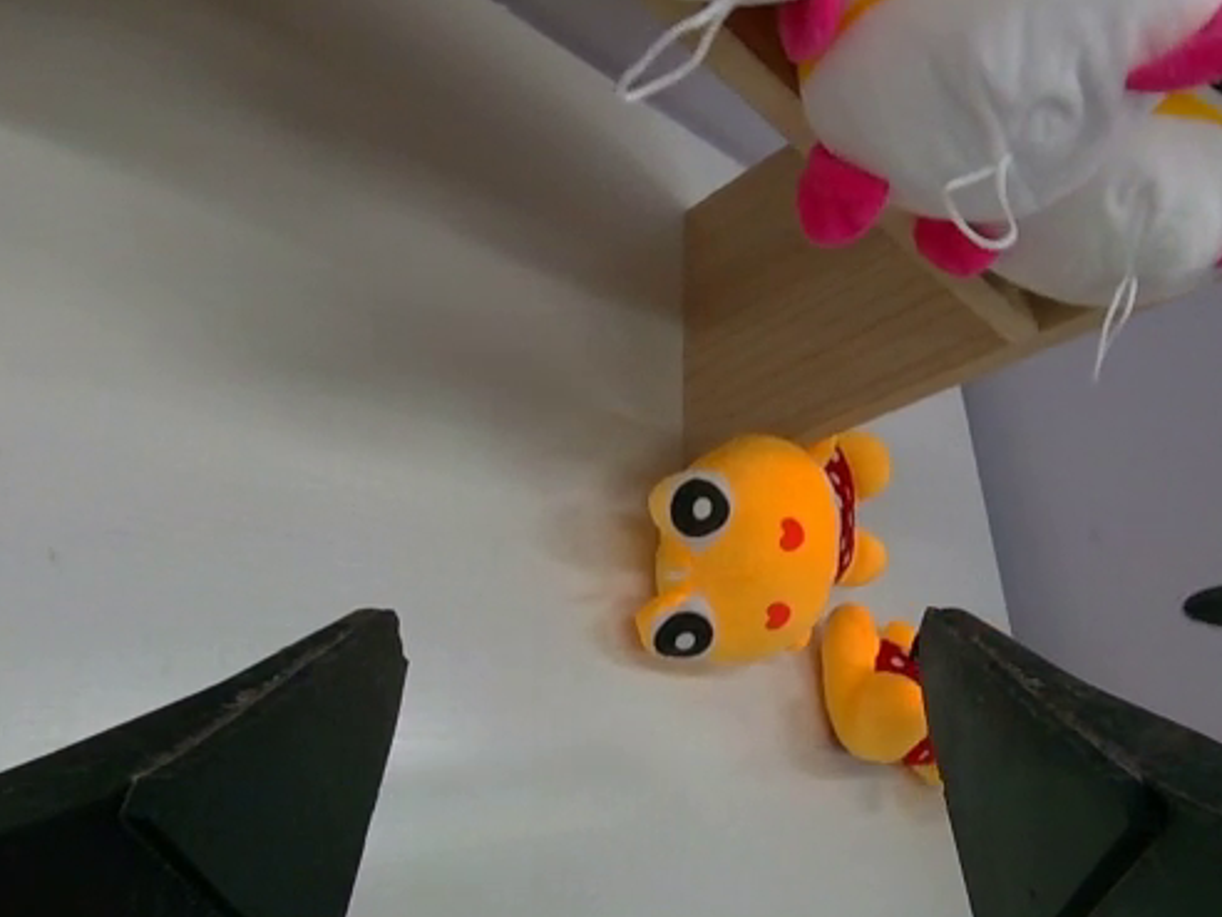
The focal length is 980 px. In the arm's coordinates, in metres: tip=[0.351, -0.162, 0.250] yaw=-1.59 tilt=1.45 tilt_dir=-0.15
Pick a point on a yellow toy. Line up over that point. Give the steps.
Yellow toy: pixel (753, 545)
Where the gripper would land: (94, 832)
Gap right in the image ≈ 0.220 m
Gap up in the image ≈ 0.151 m
Image right, in the arm's axes = (cos(yaw), sin(yaw)) = (cos(-1.59), sin(-1.59)) = (-0.019, -1.000)
Image up, in the arm's axes = (-sin(yaw), cos(yaw)) = (1.000, -0.019)
Move = gap right × image right + gap up × image up = 0.220 × (-0.019, -1.000) + 0.151 × (1.000, -0.019) = (0.147, -0.223) m
Target = tip + move = (0.351, -0.162) + (0.147, -0.223) = (0.498, -0.385) m
Length of the move = √(0.147² + (-0.223)²) = 0.267 m
Already lined up (within 0.02 m)? 0.267 ≥ 0.02, so no
